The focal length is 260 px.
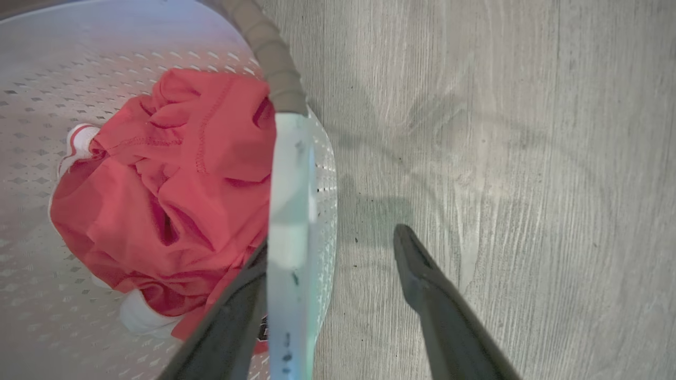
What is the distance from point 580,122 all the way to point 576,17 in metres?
0.09

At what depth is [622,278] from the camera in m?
0.20

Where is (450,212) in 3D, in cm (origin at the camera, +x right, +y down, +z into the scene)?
(10.3, 2.2, 23.6)

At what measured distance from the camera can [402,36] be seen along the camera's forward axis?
0.767 feet

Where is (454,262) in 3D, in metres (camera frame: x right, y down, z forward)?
(0.108, 0.068, 0.237)

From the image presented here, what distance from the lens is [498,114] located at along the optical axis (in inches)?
8.73

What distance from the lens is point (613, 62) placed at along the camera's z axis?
199 mm

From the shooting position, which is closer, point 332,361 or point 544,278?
point 544,278

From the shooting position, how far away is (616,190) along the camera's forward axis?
0.20 metres

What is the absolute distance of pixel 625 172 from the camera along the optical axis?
202 mm

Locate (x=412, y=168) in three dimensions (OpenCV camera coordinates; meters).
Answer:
(0.070, -0.018, 0.241)

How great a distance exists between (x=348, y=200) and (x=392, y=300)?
10.6 cm

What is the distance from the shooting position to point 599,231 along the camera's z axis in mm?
209

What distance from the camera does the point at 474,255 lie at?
23.3cm

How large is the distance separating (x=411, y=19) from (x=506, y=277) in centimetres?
24.6

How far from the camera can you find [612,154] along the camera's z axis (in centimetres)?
20.4

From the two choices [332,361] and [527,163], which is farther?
[332,361]

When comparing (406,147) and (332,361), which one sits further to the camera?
(332,361)

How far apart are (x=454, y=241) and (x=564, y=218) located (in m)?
0.09

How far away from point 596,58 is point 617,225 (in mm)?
138

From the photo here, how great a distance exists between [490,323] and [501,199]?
11.3cm
